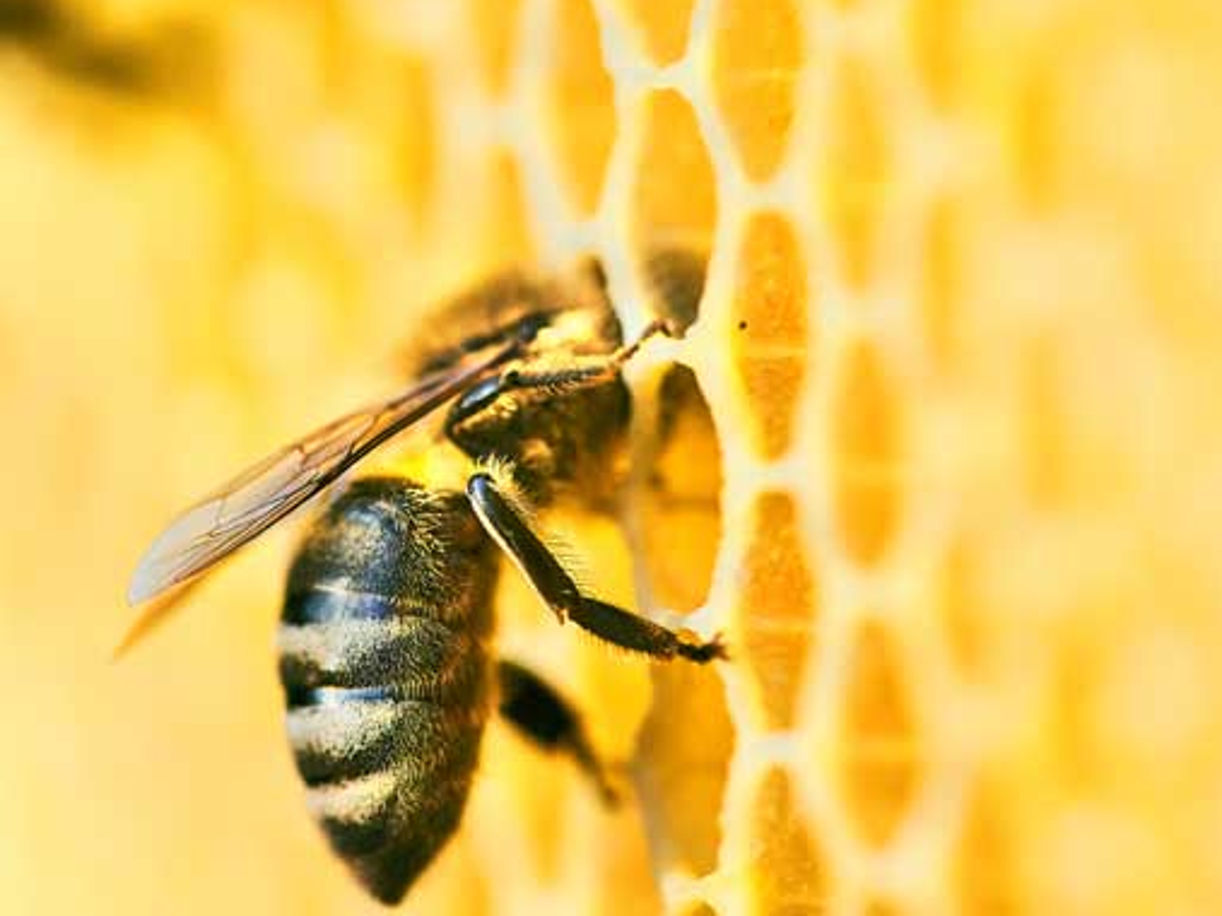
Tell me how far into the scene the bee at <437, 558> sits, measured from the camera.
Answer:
6.7 cm.
